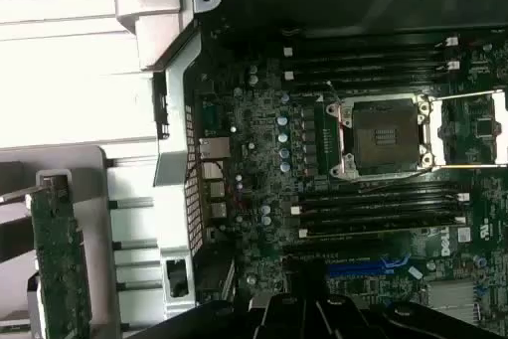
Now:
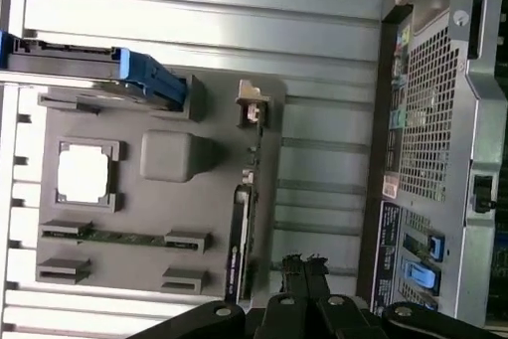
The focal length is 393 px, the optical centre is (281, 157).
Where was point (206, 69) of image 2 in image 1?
[29, 147]
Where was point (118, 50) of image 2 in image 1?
out of view
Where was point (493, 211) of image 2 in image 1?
[193, 291]
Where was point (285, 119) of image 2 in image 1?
[111, 183]
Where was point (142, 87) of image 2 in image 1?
out of view
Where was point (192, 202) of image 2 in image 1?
hidden
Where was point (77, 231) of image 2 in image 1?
out of view
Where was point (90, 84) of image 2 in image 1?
out of view
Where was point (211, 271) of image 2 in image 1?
out of view
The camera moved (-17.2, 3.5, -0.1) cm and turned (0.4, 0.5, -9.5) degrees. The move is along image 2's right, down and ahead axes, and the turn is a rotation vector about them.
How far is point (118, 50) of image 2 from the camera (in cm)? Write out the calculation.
Same point in image 1: out of view, so can't triangulate
Estimated depth ≈ 21.2 cm
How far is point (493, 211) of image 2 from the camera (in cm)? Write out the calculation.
Same point in image 1: (193, 291)
Lens distortion: small
Without the rotation = (193, 291) rotated by (-0.4, -0.5, 9.5) degrees = (168, 278)
Parallax in x = 168 - 493 = -325 px
Pixels from centre = 168 - 281 = -113 px
Depth = (focal length × move right - pixels from centre × move ahead) / parallax = (393 × (-17.2) - (-113) × (-0.1)) / (-325) = (-6759.6 - 11.3) / (-325) = -6770.9 / (-325) = 20.8 cm
